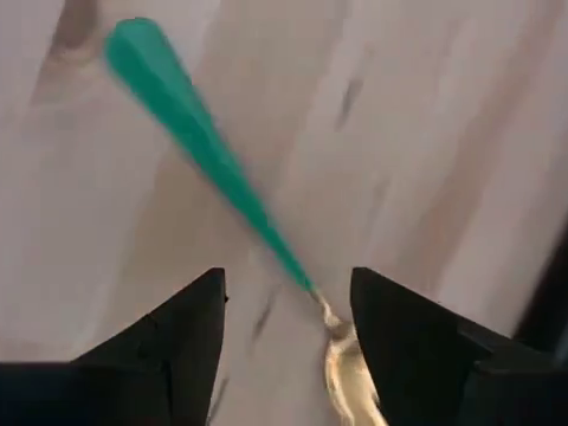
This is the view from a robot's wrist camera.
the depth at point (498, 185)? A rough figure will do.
Looks like 18 centimetres.
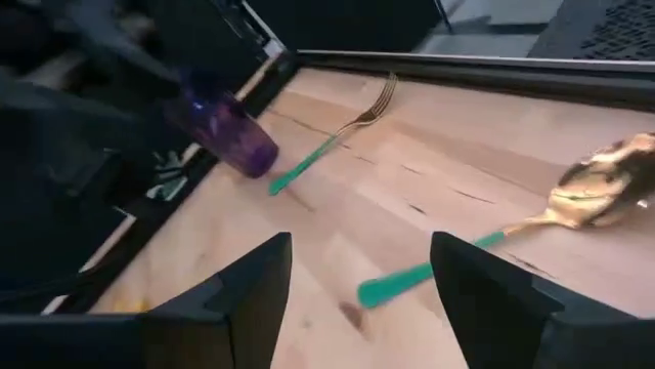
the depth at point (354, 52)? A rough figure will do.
Looks like 47 centimetres.
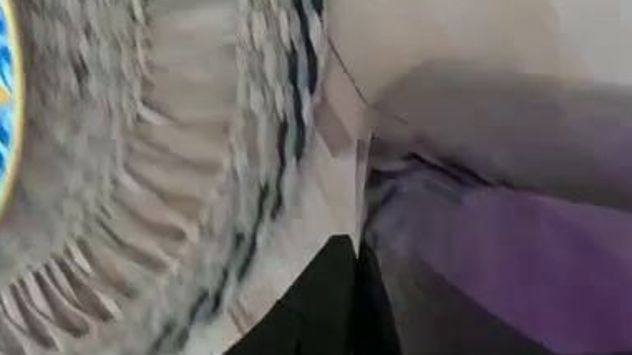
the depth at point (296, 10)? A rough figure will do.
Looks like 18 centimetres.
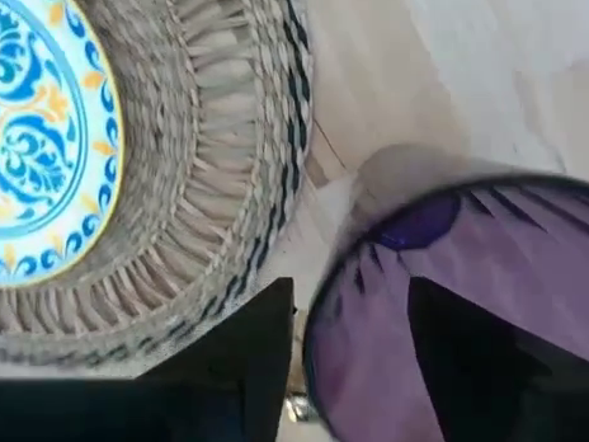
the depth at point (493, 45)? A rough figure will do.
Looks like 21 centimetres.
